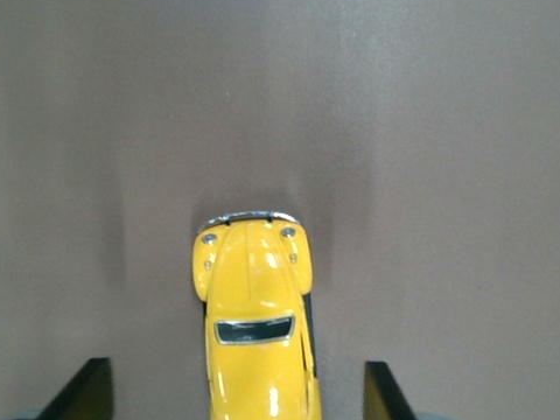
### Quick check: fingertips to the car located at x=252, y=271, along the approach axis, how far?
0.7 cm

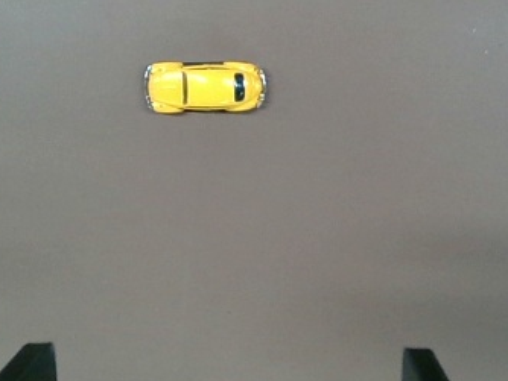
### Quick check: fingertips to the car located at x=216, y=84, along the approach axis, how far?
37.7 cm

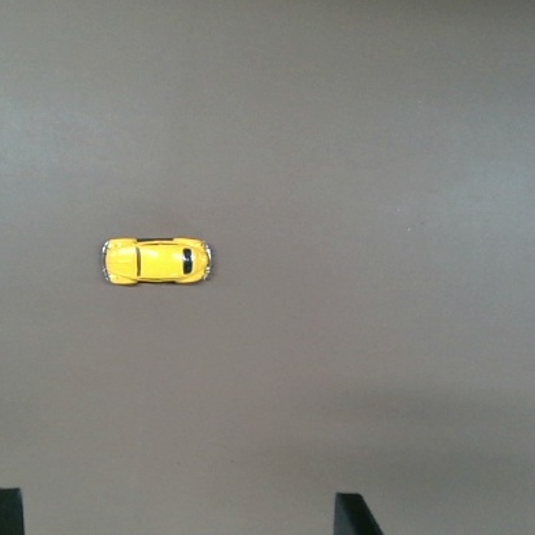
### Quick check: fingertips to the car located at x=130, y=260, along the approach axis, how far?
38.3 cm

